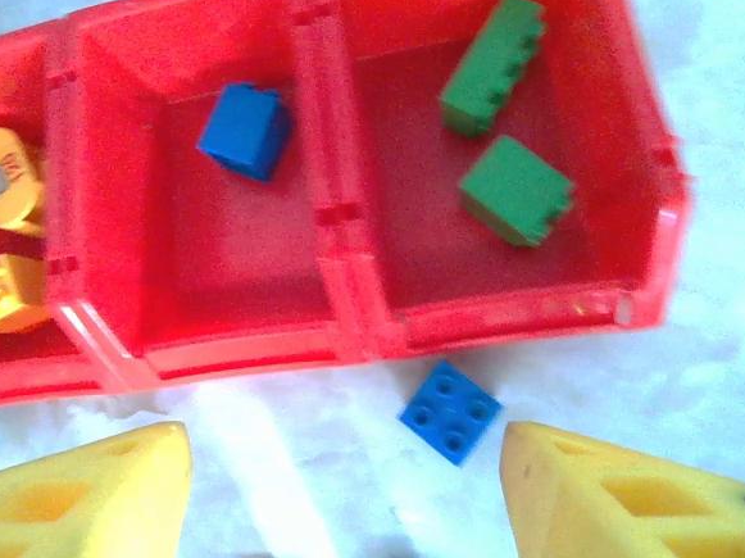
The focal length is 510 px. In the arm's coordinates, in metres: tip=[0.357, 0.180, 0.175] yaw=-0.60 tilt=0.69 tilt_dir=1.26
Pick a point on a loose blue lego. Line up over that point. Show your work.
Loose blue lego: at (449, 411)
Going straight down, the gripper lands at: (413, 399)
Gap right in the image ≈ 0.015 m
Gap up in the image ≈ -0.004 m
Image right, in the arm's axes = (cos(yaw), sin(yaw)) = (cos(-0.60), sin(-0.60)) = (0.825, -0.565)
Image up, in the arm's axes = (-sin(yaw), cos(yaw)) = (0.565, 0.825)
Move = gap right * image right + gap up * image up = 0.015 * (0.825, -0.565) + (-0.004) * (0.565, 0.825) = (0.010, -0.012) m
Goal = tip + move = (0.357, 0.180) + (0.010, -0.012) = (0.367, 0.168) m
Distance to move = sqrt(0.010^2 + (-0.012)^2) = 0.016 m
Lined up to begin with (within 0.02 m)? 0.016 < 0.02, so yes
